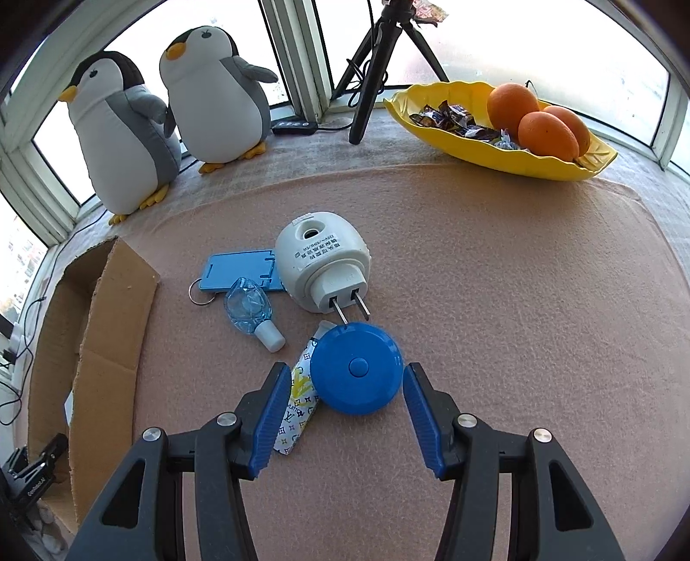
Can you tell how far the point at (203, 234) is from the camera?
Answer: 233 millimeters
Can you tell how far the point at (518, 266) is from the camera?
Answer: 163 millimeters
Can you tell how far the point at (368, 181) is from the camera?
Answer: 227 millimeters
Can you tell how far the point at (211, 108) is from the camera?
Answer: 224 millimeters
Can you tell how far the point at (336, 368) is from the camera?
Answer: 130 millimeters
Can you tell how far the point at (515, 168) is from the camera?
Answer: 174 millimeters
